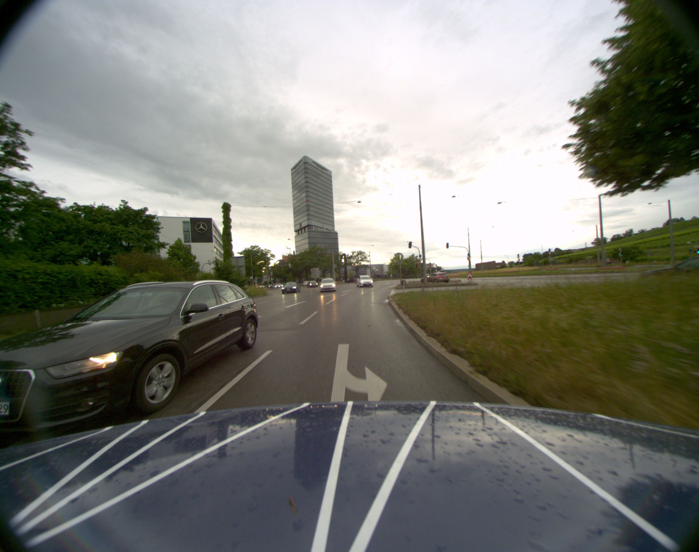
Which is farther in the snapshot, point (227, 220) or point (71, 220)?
point (227, 220)

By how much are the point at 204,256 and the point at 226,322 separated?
80190mm

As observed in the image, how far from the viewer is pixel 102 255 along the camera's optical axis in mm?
27581

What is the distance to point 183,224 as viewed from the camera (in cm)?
7123

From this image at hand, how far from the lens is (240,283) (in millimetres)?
23311

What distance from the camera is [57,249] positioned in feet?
92.1

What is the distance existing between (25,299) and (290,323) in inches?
460

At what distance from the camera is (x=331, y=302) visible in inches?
633

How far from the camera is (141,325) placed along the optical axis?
3881 mm

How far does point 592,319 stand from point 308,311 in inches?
396

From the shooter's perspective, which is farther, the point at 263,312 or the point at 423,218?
the point at 423,218

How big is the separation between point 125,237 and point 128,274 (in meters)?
16.5

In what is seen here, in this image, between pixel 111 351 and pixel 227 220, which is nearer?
pixel 111 351

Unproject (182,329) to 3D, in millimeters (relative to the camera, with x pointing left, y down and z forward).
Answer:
(2411, 728, 3523)

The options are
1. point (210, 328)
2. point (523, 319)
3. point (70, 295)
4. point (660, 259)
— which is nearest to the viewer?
point (210, 328)

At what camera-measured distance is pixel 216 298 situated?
4713mm

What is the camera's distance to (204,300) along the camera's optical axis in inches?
184

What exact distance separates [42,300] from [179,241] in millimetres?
63030

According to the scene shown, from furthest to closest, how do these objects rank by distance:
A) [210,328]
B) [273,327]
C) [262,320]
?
1. [262,320]
2. [273,327]
3. [210,328]

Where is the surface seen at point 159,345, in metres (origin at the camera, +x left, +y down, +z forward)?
(2.43, 0.85, 3.13)

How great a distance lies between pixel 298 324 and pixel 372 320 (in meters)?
2.73

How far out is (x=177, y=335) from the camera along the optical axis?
3.45 m

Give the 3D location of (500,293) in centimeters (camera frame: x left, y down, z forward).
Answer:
(-555, 54, 910)
